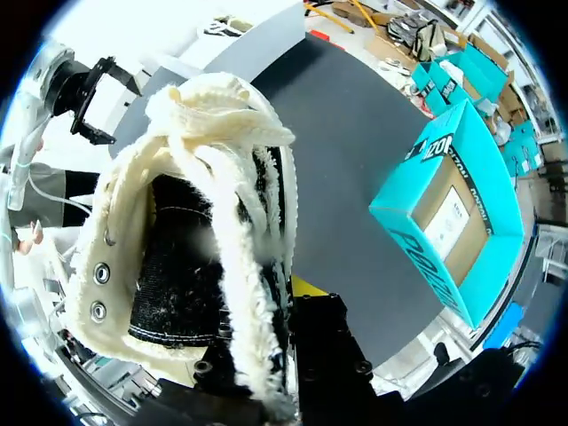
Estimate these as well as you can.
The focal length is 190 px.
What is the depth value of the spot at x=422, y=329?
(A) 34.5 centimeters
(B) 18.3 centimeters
A
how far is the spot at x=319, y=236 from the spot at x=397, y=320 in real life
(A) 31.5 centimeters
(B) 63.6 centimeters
A
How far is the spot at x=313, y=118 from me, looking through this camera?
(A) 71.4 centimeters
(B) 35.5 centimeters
B
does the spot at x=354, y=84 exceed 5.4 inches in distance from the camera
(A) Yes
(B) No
A
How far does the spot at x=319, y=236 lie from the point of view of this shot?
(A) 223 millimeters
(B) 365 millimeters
B
